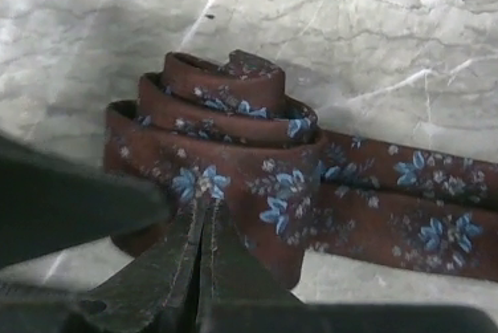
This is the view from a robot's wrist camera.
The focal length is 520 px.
Operator: How far forward along the tool axis does the fabric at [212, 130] sit relative to the gripper's fingertips? In millimeters, please.
Robot: 30 mm.
Operator: How far do I need to slide sideways to line up with the fabric? In millimeters, please.
Robot: 1 mm right.
